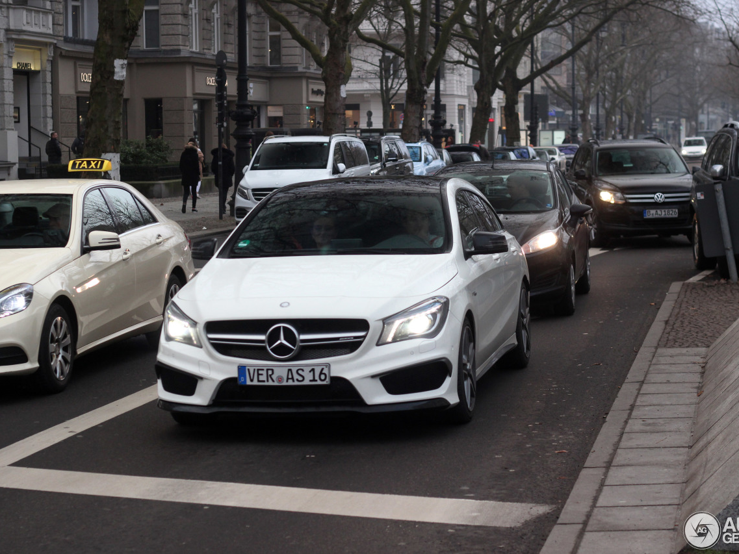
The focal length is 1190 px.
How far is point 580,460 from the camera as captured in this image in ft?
20.6

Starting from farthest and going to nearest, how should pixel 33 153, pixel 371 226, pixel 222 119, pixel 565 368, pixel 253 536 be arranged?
1. pixel 33 153
2. pixel 222 119
3. pixel 565 368
4. pixel 371 226
5. pixel 253 536

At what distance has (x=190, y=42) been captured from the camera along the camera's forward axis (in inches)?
1901

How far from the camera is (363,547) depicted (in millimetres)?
4840

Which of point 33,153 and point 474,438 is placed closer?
point 474,438

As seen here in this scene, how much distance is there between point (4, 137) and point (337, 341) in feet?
102

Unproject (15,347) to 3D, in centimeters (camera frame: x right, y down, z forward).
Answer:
(-232, 46, 777)

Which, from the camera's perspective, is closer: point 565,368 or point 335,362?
point 335,362

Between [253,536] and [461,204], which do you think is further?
[461,204]

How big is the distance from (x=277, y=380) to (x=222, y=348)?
0.38 metres

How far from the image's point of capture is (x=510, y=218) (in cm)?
1217

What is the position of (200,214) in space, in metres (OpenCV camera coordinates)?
(-4.06, -1.51, 28.43)

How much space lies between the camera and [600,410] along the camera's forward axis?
7500mm

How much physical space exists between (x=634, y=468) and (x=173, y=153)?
4339 centimetres

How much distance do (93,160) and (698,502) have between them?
13.4 m

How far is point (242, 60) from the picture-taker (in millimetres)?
26548

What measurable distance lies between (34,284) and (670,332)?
5.24 meters

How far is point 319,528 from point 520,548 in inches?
34.2

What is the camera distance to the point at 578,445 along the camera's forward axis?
6.60 metres

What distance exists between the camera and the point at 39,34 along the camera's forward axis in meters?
36.6

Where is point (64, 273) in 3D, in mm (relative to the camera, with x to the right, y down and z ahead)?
(-2162, -23, 8379)

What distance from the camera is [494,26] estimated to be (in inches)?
1965

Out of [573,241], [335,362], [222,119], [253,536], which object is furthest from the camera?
[222,119]
